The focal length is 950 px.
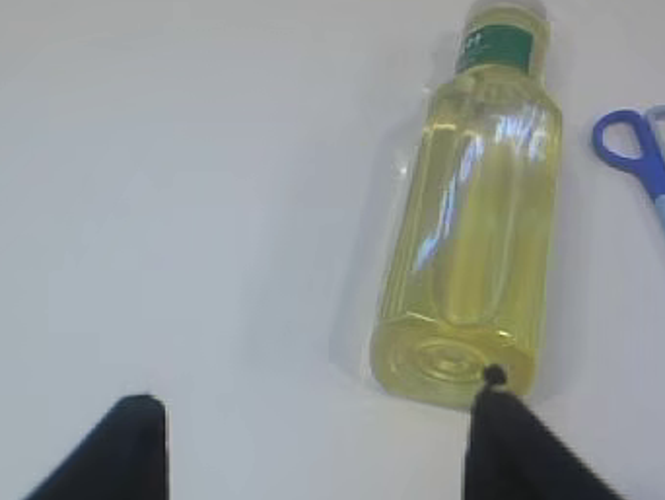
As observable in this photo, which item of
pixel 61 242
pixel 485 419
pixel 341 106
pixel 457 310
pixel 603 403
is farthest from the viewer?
pixel 341 106

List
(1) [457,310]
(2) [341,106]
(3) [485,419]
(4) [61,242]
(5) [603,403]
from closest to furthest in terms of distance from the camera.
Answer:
(3) [485,419], (1) [457,310], (5) [603,403], (4) [61,242], (2) [341,106]

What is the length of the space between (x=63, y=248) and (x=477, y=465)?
341mm

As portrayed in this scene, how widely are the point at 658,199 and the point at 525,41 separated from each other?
0.09 metres

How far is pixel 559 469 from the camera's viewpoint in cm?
9.9

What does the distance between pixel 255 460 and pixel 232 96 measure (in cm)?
19.5

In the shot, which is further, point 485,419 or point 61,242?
point 61,242

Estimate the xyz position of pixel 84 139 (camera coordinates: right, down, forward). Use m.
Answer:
(-0.121, -0.054, 0.462)

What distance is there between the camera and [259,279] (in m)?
0.42

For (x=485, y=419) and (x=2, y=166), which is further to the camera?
(x=2, y=166)

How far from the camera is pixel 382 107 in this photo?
0.48m

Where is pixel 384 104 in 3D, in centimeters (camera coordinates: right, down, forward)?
(2.6, -7.4, 48.0)

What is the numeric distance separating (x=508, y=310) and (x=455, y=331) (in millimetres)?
23

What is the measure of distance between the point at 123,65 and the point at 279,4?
0.307 ft

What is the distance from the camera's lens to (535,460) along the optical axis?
0.10 meters

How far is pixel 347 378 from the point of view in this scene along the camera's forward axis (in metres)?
0.39

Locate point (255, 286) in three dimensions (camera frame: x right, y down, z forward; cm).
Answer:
(-3.3, 1.6, 41.6)

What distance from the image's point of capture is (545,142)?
0.40 meters

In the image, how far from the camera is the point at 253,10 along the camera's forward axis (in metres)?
0.52

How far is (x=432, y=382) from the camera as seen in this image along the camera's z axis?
37.3 centimetres

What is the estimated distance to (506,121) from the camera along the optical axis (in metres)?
0.40

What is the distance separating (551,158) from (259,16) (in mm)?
197

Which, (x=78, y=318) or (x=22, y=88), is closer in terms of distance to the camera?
(x=78, y=318)
